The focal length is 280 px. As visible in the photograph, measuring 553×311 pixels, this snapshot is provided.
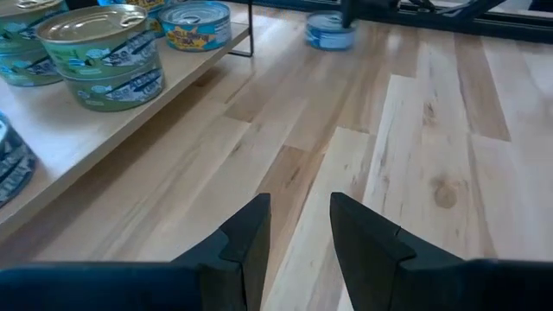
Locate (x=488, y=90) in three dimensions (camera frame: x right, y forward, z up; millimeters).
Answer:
(275, 362, 89)

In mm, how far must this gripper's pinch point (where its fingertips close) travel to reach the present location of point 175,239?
140

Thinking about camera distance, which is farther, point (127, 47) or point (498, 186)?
point (498, 186)

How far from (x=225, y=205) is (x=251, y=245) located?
0.174 meters

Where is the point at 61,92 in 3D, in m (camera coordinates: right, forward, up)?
(-0.213, 0.272, 0.064)

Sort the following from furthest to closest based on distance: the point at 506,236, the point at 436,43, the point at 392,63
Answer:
the point at 436,43 > the point at 392,63 > the point at 506,236

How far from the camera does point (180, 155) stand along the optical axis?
0.902 ft

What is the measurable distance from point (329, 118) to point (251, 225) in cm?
25.9

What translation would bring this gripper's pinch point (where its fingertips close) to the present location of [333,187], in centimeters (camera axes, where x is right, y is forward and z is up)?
(3.8, 13.8, -0.6)

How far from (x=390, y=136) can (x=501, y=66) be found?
0.856 ft

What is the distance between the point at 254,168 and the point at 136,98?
123mm

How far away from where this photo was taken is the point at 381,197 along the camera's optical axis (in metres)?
0.239

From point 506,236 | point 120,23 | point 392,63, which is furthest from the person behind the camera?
point 392,63

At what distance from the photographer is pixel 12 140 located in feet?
0.602

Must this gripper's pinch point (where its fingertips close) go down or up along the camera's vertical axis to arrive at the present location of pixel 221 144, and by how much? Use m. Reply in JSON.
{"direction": "up", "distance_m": 0.033}

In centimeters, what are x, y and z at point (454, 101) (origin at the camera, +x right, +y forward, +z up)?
(21.7, 34.2, 7.0)

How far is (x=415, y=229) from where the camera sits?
21.7 cm

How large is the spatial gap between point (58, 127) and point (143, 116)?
0.068 meters

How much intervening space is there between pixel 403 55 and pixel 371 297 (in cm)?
44.4

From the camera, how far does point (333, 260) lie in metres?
0.200

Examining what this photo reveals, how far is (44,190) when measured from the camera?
0.188 meters

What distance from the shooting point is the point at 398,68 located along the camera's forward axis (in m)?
0.403

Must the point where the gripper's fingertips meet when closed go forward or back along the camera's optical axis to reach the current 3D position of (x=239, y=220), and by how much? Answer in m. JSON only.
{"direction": "back", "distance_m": 0.031}

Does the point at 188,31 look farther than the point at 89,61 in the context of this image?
Yes

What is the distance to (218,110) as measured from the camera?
1.079ft

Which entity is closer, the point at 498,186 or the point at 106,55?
the point at 106,55

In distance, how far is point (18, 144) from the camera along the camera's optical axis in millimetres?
188
